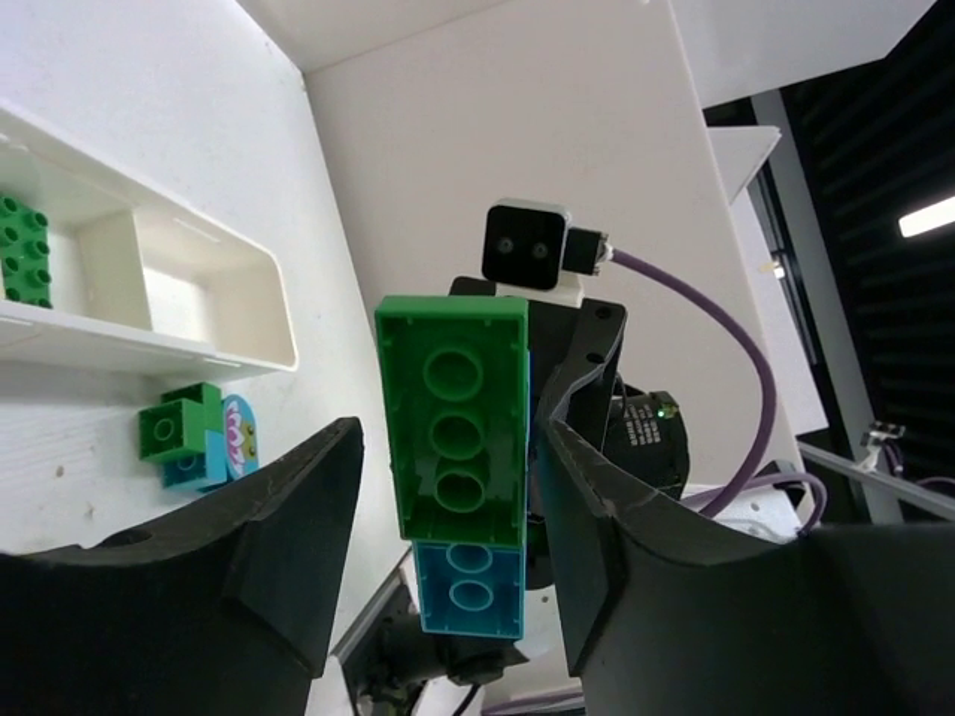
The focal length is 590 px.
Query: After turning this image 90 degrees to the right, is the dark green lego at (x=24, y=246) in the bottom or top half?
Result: top
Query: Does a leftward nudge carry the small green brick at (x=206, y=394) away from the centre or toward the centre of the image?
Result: away from the centre
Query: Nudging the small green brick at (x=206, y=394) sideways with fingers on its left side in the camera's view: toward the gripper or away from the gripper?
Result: toward the gripper
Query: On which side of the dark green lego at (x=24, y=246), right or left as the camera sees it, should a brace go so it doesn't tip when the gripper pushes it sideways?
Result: left
